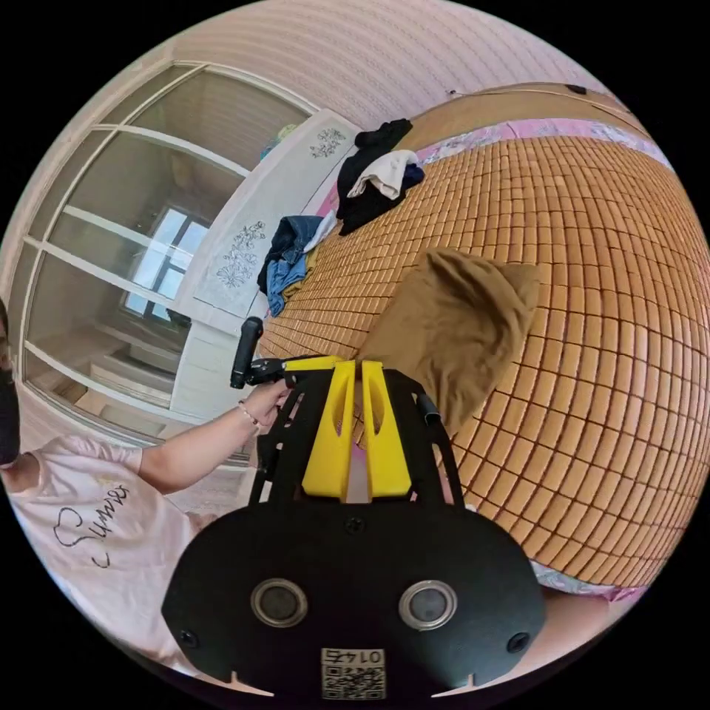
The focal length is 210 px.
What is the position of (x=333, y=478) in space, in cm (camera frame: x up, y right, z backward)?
(-3.7, -0.7, -6.1)

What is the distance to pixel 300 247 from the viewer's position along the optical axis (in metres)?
0.743

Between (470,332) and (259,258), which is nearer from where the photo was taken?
(470,332)

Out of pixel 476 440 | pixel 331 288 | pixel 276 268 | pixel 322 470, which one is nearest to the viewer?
pixel 322 470

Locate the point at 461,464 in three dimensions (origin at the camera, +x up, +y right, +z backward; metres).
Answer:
(-0.122, 0.129, -0.213)

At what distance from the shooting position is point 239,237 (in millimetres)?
919

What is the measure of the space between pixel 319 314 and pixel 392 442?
56.2cm

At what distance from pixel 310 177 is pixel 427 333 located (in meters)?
1.388

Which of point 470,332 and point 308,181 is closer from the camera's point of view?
point 470,332

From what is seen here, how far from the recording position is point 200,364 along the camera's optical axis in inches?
43.40

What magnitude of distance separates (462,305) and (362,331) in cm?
21.5

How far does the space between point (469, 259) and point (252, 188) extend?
1.298 metres

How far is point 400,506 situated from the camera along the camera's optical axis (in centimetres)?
4.8

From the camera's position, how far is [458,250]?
1.020ft

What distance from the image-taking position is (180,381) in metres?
1.063

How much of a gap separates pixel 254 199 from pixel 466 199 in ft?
3.785

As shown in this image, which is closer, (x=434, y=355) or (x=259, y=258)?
(x=434, y=355)

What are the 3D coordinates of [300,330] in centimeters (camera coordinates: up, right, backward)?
(10.3, -17.6, -65.6)

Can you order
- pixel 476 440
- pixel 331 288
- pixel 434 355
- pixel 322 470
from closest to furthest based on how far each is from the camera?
pixel 322 470 → pixel 476 440 → pixel 434 355 → pixel 331 288

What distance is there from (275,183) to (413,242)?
44.57 inches

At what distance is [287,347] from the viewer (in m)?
0.702

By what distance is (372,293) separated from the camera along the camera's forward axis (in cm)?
44.2

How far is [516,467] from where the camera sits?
0.548 feet
